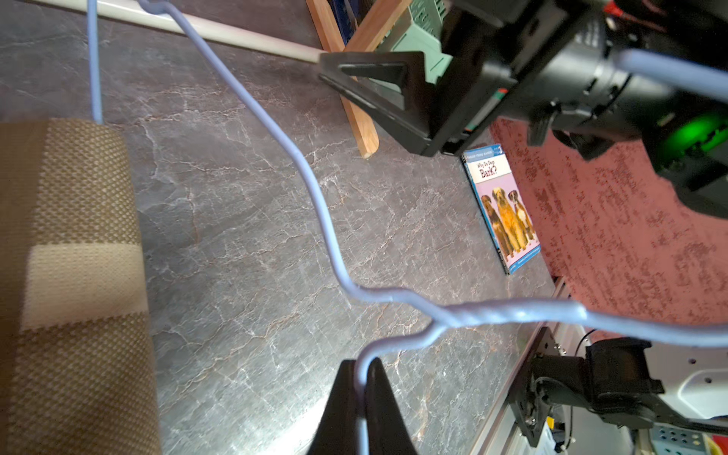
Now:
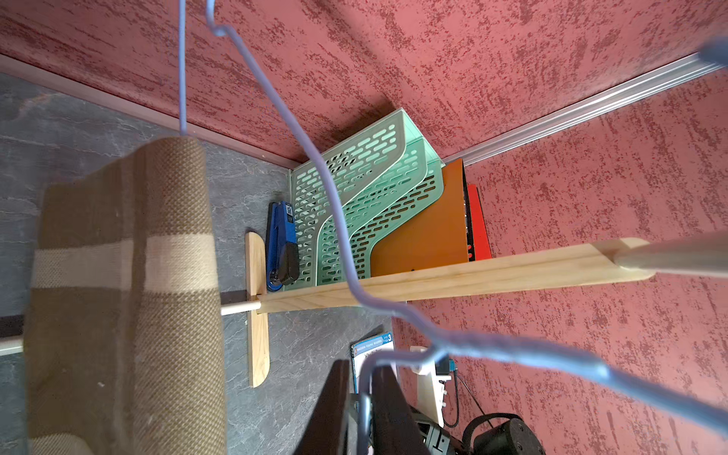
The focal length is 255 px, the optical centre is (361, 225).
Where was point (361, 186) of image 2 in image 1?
out of view
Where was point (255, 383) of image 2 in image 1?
[368, 149]
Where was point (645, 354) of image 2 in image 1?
out of view
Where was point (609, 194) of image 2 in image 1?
out of view
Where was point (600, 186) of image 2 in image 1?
out of view
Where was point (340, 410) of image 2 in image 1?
on the gripper
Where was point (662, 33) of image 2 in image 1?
out of view
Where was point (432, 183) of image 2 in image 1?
out of view
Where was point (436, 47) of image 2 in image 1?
out of view
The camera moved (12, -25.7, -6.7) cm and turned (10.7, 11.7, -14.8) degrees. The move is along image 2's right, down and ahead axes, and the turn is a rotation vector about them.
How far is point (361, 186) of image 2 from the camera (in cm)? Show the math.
In image 1: out of view, so can't triangulate
Depth by eye ≈ 41.8 cm
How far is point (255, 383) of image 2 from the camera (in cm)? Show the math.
In image 1: (368, 149)
Lens distortion: small, but non-square pixels can throw off triangulation
Depth by eye ≈ 38.6 cm
